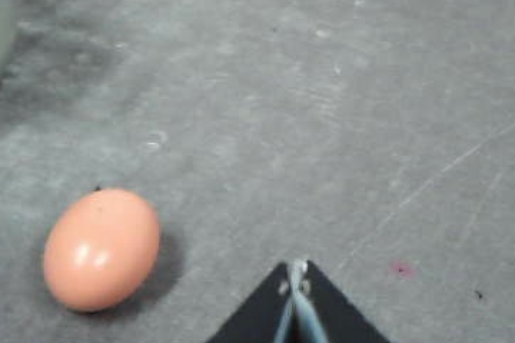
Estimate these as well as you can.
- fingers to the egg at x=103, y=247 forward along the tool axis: 10.6cm
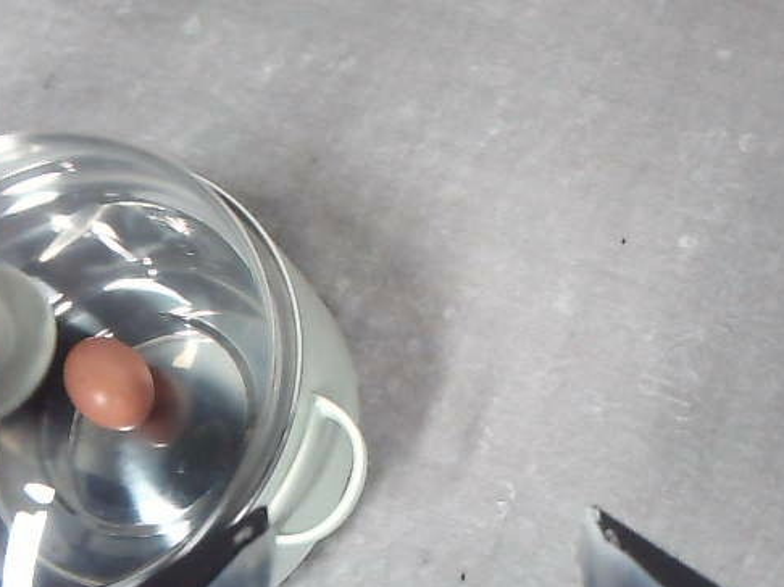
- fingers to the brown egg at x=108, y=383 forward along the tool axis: 24.4cm
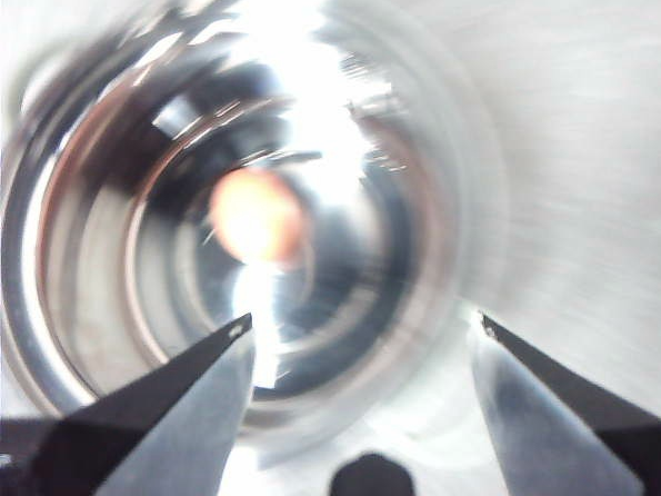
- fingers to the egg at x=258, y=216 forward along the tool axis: 14.3cm
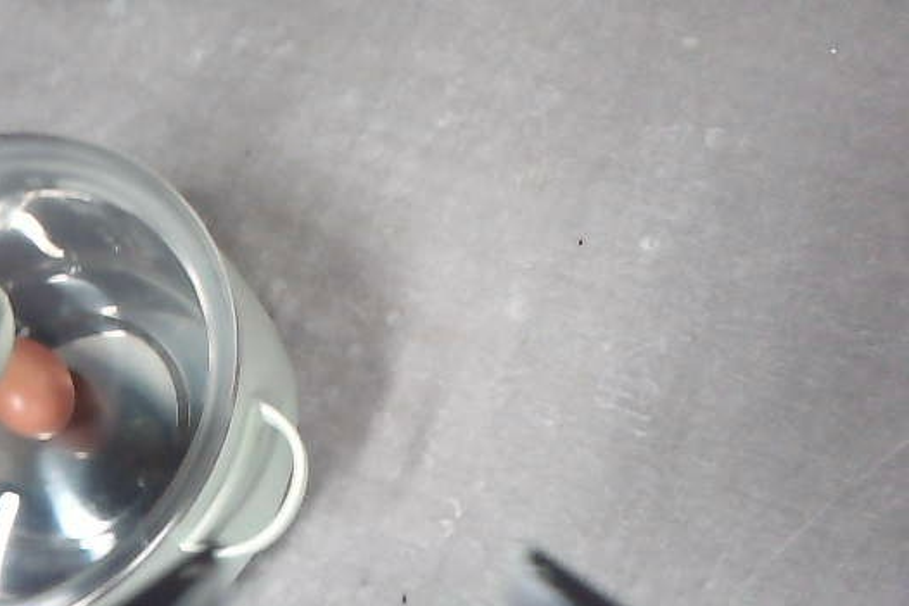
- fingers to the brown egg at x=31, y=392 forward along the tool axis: 24.7cm
